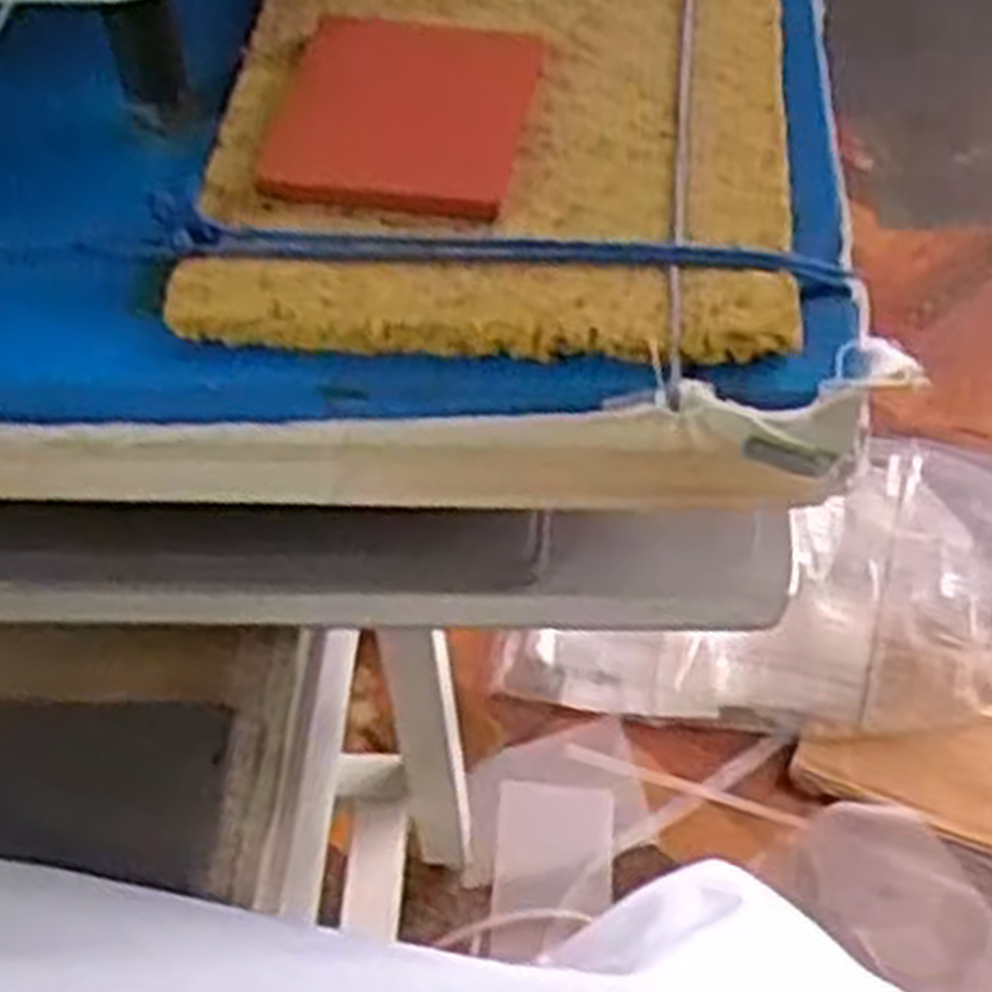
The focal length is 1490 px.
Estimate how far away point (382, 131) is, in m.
0.47
